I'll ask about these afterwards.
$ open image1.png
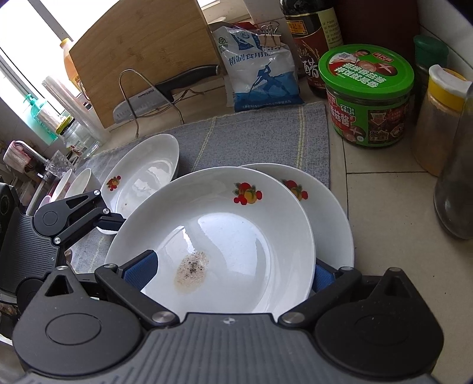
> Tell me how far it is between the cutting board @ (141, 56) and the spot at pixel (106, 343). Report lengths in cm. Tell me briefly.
44.5 cm
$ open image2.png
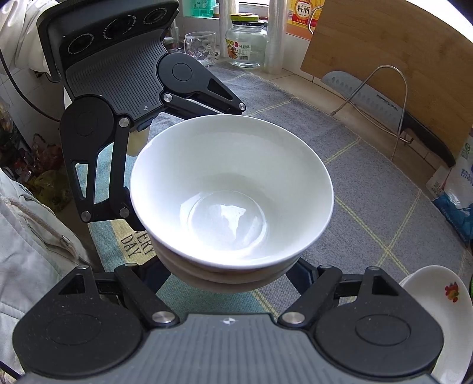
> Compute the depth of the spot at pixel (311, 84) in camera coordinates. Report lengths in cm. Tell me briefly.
The spot at pixel (311, 84) sits about 45.2 cm away.
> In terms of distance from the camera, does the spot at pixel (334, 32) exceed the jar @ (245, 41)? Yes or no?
no
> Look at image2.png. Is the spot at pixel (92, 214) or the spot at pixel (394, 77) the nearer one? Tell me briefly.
The closer one is the spot at pixel (92, 214).
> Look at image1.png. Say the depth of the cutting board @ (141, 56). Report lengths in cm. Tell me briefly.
Somewhere near 32.7 cm.
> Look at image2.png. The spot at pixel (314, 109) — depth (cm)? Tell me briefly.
37.7 cm or so.
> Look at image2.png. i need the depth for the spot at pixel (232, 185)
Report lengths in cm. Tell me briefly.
15.0 cm, roughly.
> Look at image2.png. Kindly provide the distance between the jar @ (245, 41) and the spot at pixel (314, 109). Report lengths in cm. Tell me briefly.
Around 24.9 cm, point to point.
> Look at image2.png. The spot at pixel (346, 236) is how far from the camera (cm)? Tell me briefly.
Roughly 22.9 cm.
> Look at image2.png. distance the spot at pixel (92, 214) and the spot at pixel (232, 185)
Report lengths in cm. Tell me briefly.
Best guess: 9.8 cm.
